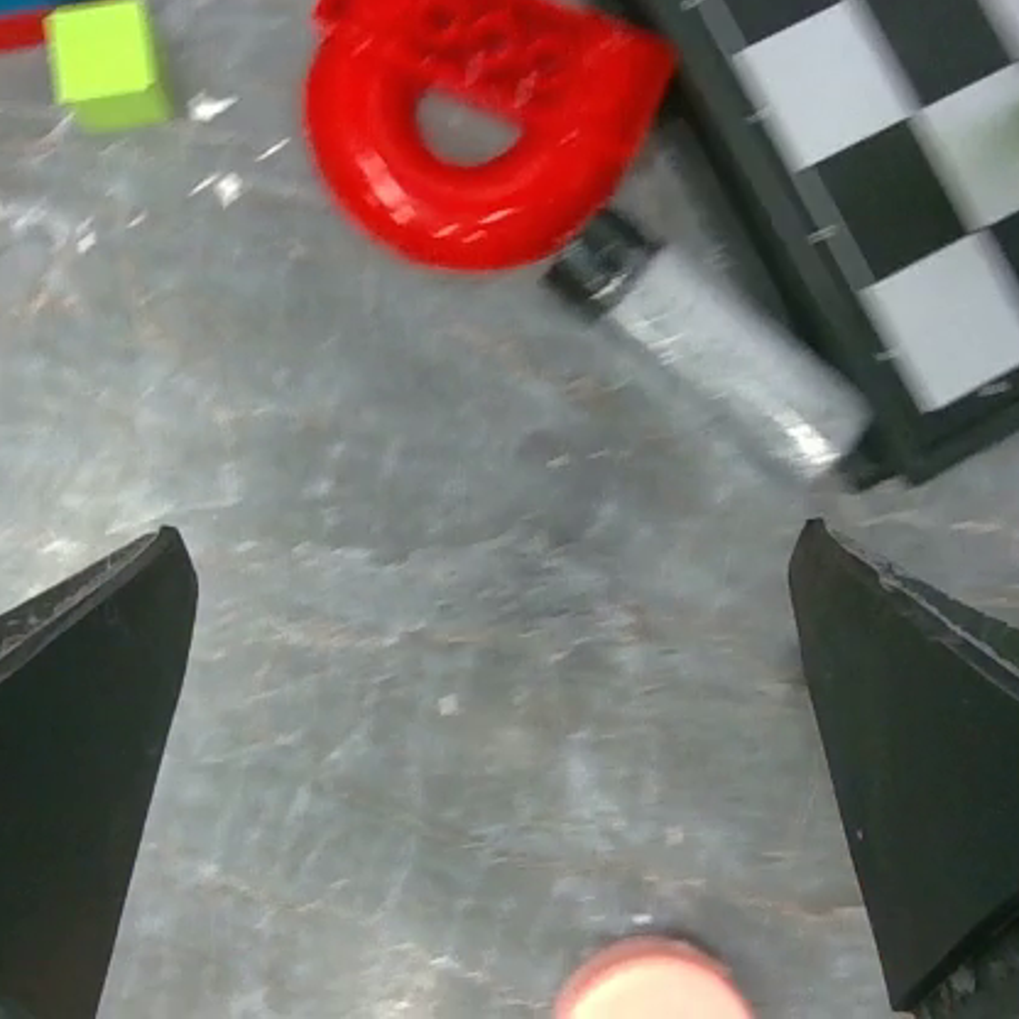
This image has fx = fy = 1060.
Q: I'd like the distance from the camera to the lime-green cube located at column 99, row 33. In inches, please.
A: 11.0 inches
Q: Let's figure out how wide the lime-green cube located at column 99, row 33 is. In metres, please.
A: 0.029 metres
